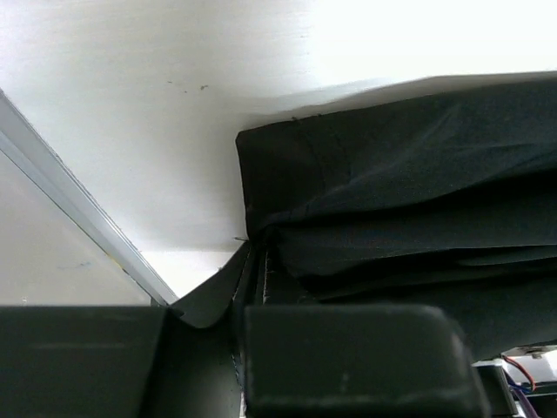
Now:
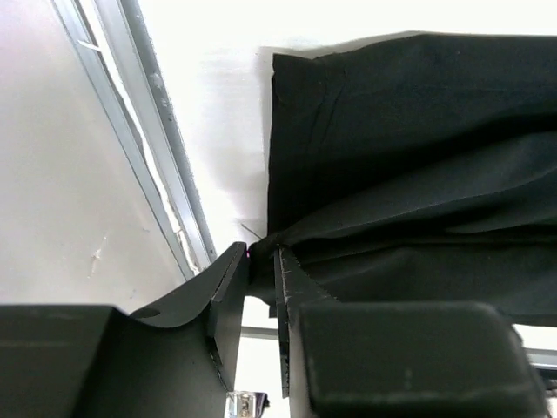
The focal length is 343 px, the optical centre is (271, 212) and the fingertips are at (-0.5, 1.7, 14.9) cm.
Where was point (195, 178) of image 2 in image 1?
[123, 231]
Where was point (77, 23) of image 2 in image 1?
out of view
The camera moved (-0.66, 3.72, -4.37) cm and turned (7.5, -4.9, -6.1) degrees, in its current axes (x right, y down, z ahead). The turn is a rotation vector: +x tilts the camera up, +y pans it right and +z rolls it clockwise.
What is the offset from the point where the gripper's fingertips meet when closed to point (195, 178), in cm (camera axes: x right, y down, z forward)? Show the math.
In image 1: (123, 231)
Lens distortion: small
Without the rotation = (123, 231) rotated by (-7.5, 4.9, 6.1) degrees = (151, 261)
Parallax in y = 261 - 178 = 83 px
Pixels from centre = 261 - 212 = 49 px
Depth = (focal length · move down - pixels from centre · move ahead) / parallax = (343 · 3.72 - 49 · (-4.37)) / 83 = (1275.96 - (-214.13)) / 83 = 1490.09 / 83 = 18.0 cm
Right of the camera = (x - centre x) · depth / focal length = (195 - 271) · 18.0 / 343 = -4.0 cm
Down from the camera = (y - centre y) · depth / focal length = (178 - 212) · 18.0 / 343 = -1.8 cm
From the fingertips = (right, down, depth) - fingertips = (-4.0, -1.8, 18.0) - (-0.5, 1.7, 14.9) = (-3.5, -3.5, 3.1) cm
Between the fingers? no
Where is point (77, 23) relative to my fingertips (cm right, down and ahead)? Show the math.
In image 1: out of view, so can't triangulate
Estimated depth ≈ 16.7 cm
Right of the camera ≈ -9.6 cm
Down from the camera ≈ -9.4 cm
From the fingertips = (right, down, depth) - fingertips = (-9.6, -9.4, 16.7) - (-0.5, 1.7, 14.9) = (-9.1, -11.1, 1.8) cm
Between the fingers? no
